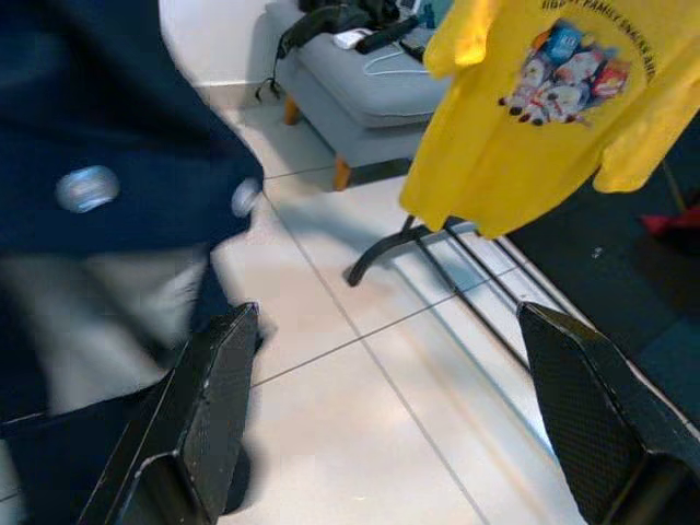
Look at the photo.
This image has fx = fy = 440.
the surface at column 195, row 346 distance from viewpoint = 8.6 centimetres
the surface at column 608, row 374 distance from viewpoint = 7.7 centimetres
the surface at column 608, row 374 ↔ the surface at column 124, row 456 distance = 7.9 centimetres
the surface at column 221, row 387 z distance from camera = 8.3 centimetres
